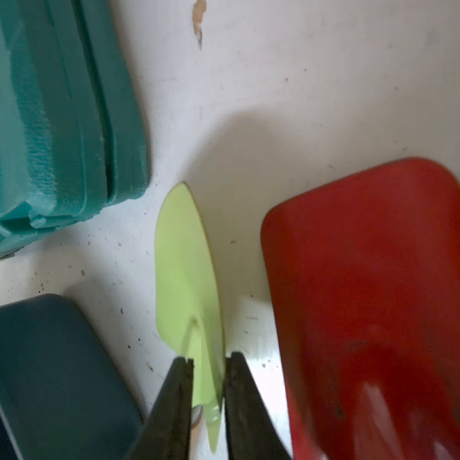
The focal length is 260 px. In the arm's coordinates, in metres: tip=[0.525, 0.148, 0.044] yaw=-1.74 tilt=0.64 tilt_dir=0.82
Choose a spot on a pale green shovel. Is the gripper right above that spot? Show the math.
Pale green shovel: pixel (186, 279)
Where the gripper would land: (239, 331)
Offset right in the picture ≈ -0.017 m
Offset up in the picture ≈ 0.027 m
Picture right, in the arm's axes = (cos(yaw), sin(yaw)) = (cos(-1.74), sin(-1.74)) = (-0.168, -0.986)
Picture up, in the arm's axes = (-sin(yaw), cos(yaw)) = (0.986, -0.168)
Move = offset right * picture right + offset up * picture up = -0.017 * (-0.168, -0.986) + 0.027 * (0.986, -0.168) = (0.029, 0.012) m
Target = tip + move = (0.525, 0.148) + (0.029, 0.012) = (0.554, 0.160) m
Distance to move = sqrt(0.029^2 + 0.012^2) = 0.031 m
Lined up (within 0.02 m)? 0.031 >= 0.02, so no
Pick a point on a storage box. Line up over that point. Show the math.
Storage box: pixel (28, 378)
Where the gripper would land: (239, 331)
Offset right in the picture ≈ -0.101 m
Offset up in the picture ≈ -0.033 m
Picture right, in the arm's axes = (cos(yaw), sin(yaw)) = (cos(-1.74), sin(-1.74)) = (-0.168, -0.986)
Picture up, in the arm's axes = (-sin(yaw), cos(yaw)) = (0.986, -0.168)
Move = offset right * picture right + offset up * picture up = -0.101 * (-0.168, -0.986) + (-0.033) * (0.986, -0.168) = (-0.016, 0.105) m
Target = tip + move = (0.525, 0.148) + (-0.016, 0.105) = (0.509, 0.253) m
Distance to move = sqrt((-0.016)^2 + 0.105^2) = 0.106 m
Lined up before moving (within 0.02 m)? 0.106 >= 0.02, so no
